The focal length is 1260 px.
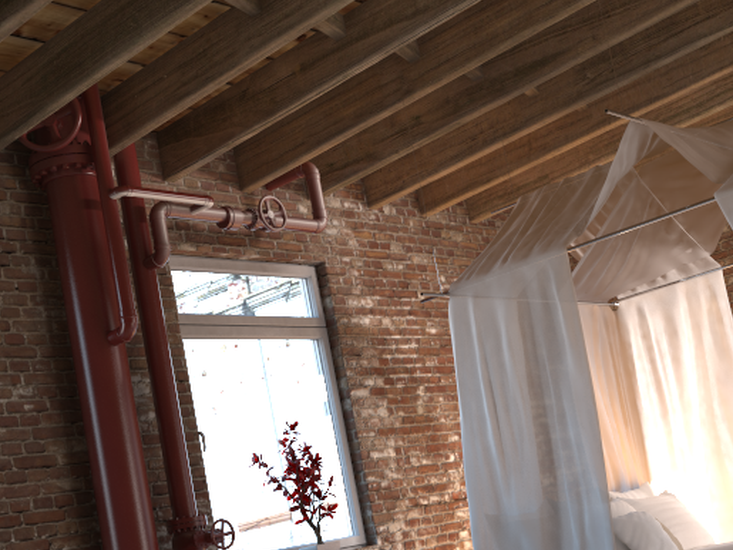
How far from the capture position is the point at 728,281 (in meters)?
9.32

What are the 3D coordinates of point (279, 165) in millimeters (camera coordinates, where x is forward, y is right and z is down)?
(7402, -503, -626)

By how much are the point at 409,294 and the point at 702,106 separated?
229 centimetres

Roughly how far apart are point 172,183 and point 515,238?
6.50ft

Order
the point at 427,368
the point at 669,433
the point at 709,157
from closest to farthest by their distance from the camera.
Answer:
the point at 709,157, the point at 669,433, the point at 427,368

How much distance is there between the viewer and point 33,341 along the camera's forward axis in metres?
6.19

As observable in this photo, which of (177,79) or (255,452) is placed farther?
(255,452)

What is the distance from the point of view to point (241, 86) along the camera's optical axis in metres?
6.78

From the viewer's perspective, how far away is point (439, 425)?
8.40m

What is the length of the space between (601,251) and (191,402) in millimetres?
2511

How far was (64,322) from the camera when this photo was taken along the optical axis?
6359 mm

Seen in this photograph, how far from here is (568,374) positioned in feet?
20.0

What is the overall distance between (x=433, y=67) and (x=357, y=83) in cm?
52

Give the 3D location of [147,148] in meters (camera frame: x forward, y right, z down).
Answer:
(7.14, -1.22, -0.69)

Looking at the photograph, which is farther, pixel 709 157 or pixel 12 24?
pixel 709 157

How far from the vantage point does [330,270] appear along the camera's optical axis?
8.03 m

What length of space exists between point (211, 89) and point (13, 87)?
0.92 metres

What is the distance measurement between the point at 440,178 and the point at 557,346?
9.54ft

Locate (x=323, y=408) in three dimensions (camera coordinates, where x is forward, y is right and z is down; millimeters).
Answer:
(7741, -260, 824)

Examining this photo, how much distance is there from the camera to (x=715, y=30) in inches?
273

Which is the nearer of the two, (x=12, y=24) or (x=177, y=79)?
(x=12, y=24)

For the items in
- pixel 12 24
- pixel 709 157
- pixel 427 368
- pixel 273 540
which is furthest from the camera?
pixel 427 368

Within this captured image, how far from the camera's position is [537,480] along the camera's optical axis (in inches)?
242
